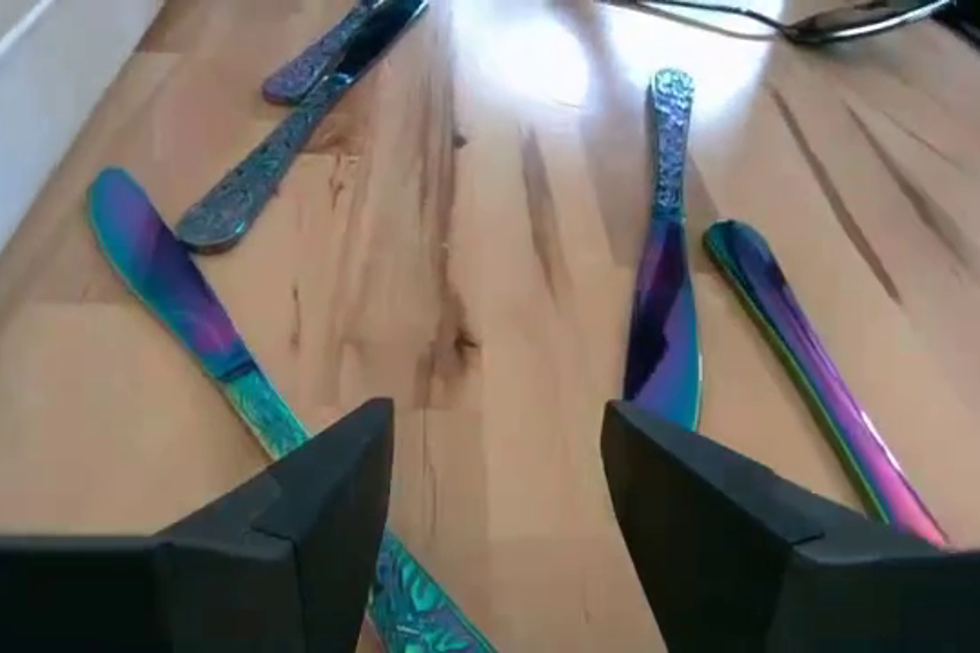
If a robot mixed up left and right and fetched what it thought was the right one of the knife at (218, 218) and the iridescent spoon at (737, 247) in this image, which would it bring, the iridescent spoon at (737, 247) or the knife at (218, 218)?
the knife
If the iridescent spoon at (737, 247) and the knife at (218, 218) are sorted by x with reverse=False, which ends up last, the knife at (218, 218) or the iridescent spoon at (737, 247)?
the iridescent spoon
